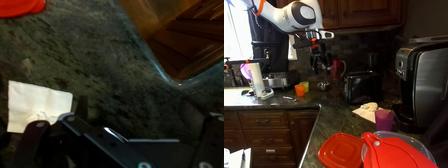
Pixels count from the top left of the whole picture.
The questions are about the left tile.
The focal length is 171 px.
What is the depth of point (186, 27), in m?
0.802
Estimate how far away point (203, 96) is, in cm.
39.7
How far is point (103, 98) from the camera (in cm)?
42.0
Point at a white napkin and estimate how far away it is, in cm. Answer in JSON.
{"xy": [40, 100], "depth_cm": 42.4}
